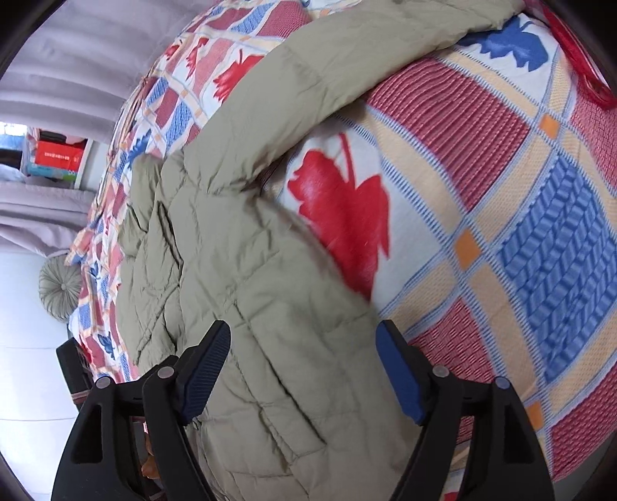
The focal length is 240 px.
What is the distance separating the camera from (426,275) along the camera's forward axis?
0.119 m

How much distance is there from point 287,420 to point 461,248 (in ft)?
0.552

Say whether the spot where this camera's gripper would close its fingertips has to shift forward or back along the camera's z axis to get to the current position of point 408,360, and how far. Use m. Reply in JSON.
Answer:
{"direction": "back", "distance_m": 0.053}

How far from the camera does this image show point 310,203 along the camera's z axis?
0.172 m

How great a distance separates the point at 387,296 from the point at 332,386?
66 mm

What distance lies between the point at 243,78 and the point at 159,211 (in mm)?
228

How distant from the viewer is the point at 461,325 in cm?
11.0

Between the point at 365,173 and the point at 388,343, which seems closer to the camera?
the point at 388,343

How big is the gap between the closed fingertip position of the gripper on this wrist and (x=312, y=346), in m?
0.023

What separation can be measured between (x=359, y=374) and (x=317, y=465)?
93 mm

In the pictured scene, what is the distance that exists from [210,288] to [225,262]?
39 millimetres

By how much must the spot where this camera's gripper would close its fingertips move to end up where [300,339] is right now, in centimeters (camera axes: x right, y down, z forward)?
(-0.2, 1.3, 2.2)

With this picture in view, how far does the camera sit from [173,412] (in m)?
0.052

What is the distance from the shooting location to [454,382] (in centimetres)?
6.1

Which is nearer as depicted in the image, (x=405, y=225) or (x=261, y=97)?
(x=405, y=225)

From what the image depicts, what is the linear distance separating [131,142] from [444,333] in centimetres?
83.0

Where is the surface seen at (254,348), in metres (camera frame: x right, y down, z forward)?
(-0.039, 0.070, 0.183)

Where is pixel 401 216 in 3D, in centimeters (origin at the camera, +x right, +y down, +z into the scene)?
(5.5, -2.6, 12.3)

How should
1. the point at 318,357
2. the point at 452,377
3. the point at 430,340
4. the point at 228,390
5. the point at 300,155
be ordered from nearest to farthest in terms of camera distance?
the point at 452,377, the point at 430,340, the point at 318,357, the point at 300,155, the point at 228,390

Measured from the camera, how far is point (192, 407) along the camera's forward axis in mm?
63

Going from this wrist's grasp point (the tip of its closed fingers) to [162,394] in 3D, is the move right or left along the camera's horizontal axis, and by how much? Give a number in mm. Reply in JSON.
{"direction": "left", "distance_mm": 45}

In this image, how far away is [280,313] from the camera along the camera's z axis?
0.532 feet

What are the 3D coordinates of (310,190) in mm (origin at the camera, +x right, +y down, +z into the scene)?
(6, -54, 170)

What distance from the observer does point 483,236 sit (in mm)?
104

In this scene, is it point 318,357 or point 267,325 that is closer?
point 318,357

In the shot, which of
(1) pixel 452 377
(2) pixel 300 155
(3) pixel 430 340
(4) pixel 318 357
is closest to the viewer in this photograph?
(1) pixel 452 377

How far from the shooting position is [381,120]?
5.00 inches
